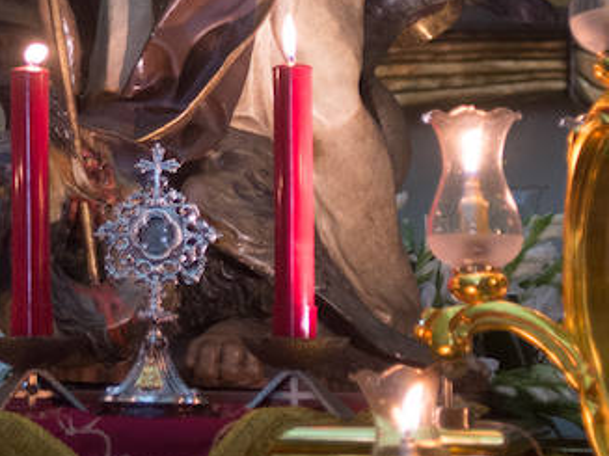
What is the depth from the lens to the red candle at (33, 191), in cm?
365.4
